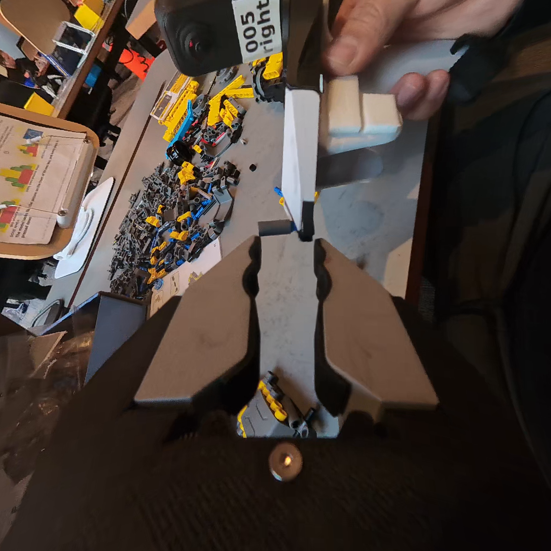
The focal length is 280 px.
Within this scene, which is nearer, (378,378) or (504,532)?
(504,532)

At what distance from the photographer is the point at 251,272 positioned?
0.107 meters

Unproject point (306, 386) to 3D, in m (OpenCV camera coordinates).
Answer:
(0.022, 0.076, 0.195)

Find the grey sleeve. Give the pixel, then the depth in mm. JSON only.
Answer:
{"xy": [275, 227], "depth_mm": 132}

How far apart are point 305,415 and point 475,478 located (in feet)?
0.470

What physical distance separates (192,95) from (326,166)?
0.417 metres

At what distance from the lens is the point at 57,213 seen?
48.4 centimetres

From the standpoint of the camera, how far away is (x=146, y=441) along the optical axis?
5.9 centimetres

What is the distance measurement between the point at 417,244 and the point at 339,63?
116 mm

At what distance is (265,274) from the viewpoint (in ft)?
0.828

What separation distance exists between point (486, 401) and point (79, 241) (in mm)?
738

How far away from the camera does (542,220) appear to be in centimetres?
20.3

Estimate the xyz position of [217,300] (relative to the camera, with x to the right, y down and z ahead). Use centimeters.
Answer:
(-1.9, 0.8, 9.4)

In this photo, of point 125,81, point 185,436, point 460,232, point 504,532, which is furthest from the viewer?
point 125,81

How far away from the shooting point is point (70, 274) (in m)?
0.598

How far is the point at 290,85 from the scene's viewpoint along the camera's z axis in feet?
0.402

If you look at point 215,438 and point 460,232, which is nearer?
point 215,438

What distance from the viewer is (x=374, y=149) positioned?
0.217 meters
